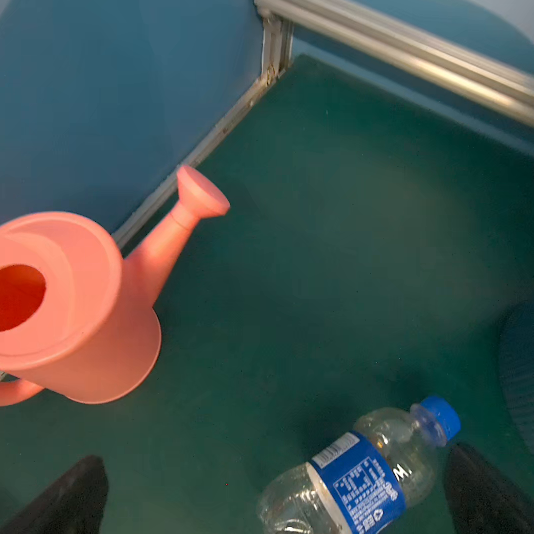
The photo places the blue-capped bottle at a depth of 213 millimetres.
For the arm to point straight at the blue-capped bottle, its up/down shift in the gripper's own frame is 123 millimetres down.
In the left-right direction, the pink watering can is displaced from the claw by 117 millimetres to the left.
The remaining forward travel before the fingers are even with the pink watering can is 96 millimetres.
